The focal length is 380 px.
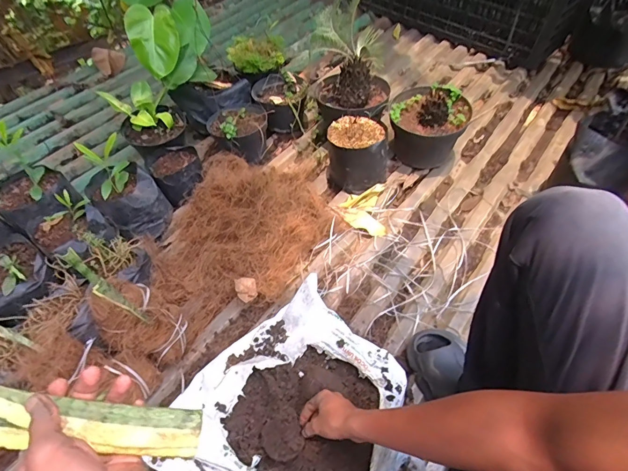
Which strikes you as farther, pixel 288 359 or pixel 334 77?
pixel 334 77

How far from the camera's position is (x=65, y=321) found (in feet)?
2.305

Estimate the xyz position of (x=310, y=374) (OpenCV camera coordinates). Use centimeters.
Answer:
(-0.6, 26.3, 71.0)

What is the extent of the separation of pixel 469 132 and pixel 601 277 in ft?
2.961

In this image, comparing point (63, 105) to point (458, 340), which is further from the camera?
point (63, 105)

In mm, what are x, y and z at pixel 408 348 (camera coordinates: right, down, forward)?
(185, 221, 737)

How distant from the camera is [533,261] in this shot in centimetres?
38.3

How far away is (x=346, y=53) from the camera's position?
100.6 cm

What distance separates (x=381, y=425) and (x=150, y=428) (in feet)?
1.016

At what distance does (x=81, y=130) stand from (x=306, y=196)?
84.7 centimetres

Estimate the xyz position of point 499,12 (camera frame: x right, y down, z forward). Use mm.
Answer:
(688, -827, 1395)

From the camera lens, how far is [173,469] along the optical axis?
63.0 centimetres

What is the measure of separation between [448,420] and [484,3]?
5.271ft

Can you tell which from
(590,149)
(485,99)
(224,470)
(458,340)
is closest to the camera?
(224,470)

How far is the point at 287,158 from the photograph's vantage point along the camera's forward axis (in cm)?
112.9

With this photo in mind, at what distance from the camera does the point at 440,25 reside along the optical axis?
1.538 metres

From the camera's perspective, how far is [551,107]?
1225 millimetres

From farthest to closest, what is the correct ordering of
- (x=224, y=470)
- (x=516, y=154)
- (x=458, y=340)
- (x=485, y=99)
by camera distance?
(x=485, y=99)
(x=516, y=154)
(x=458, y=340)
(x=224, y=470)

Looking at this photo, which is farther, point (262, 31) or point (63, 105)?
point (63, 105)

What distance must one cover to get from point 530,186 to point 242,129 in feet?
2.664

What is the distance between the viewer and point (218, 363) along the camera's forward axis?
73.2 centimetres

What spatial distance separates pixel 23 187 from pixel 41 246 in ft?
0.622

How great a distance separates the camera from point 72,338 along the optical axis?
2.246 feet
